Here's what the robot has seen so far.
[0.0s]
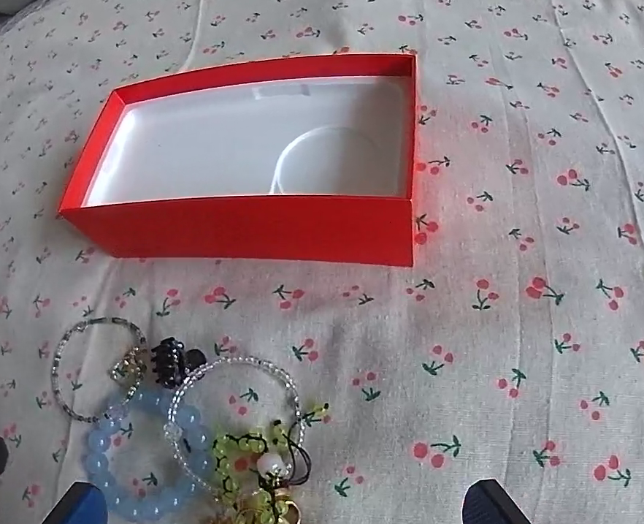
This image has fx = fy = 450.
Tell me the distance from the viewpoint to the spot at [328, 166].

approx. 0.21m

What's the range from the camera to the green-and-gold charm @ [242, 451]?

approx. 0.18m

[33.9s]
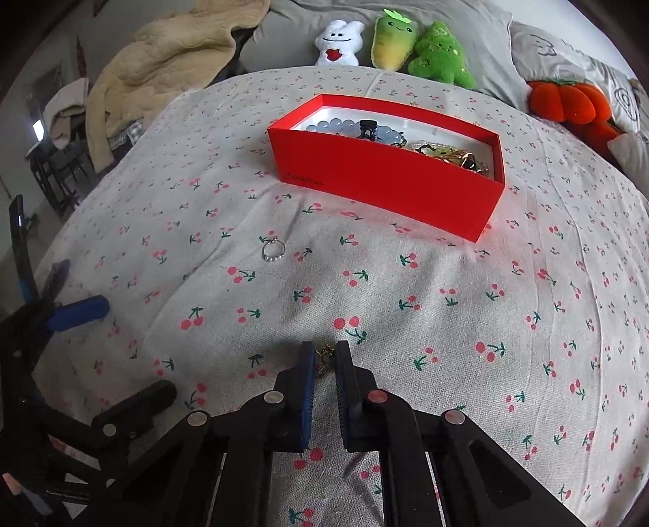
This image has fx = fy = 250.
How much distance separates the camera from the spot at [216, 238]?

approx. 0.17m

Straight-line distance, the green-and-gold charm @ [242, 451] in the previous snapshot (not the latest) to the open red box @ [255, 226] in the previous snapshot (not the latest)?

approx. 0.10m

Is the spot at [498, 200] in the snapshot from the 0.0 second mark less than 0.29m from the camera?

yes

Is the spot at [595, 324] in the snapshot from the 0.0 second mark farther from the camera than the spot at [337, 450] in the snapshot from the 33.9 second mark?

yes

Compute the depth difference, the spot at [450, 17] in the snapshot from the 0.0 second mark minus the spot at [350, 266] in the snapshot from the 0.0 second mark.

approx. 0.08m

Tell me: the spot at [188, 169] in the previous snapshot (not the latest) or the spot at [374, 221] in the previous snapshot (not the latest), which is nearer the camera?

the spot at [374, 221] in the previous snapshot (not the latest)

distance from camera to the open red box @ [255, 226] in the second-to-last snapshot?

approx. 0.20m

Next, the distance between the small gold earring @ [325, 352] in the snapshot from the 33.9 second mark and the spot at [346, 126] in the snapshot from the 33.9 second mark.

approx. 0.18m

